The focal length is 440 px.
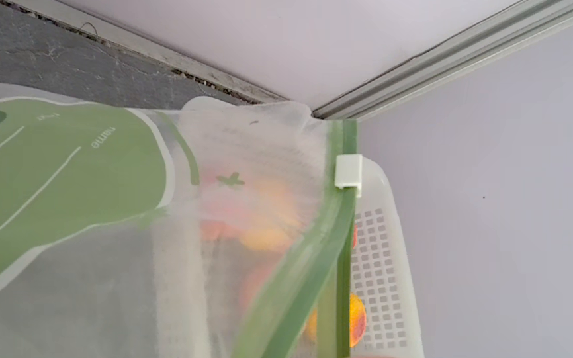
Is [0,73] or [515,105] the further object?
[515,105]

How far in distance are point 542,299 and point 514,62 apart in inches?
10.79

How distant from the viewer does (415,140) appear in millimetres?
675

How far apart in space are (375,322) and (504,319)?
6.25 inches

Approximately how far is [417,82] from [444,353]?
35.0 cm

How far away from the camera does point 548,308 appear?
0.555 m

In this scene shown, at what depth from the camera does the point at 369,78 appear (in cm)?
69.0

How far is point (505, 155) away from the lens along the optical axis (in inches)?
23.81

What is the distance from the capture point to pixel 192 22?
0.499m

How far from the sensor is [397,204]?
680 mm

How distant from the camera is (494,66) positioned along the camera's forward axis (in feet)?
2.055

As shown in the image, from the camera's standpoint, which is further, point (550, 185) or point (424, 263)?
point (424, 263)

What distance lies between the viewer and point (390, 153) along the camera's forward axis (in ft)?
2.288

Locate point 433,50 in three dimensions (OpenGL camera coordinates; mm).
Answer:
(191, 157, -644)

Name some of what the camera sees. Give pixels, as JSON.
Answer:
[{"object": "white slider", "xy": [347, 171]}]

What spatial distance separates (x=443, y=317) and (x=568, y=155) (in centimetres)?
23.6

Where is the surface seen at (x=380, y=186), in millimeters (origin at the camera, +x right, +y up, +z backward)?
(115, -12, -588)

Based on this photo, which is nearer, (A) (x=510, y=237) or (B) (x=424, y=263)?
(A) (x=510, y=237)
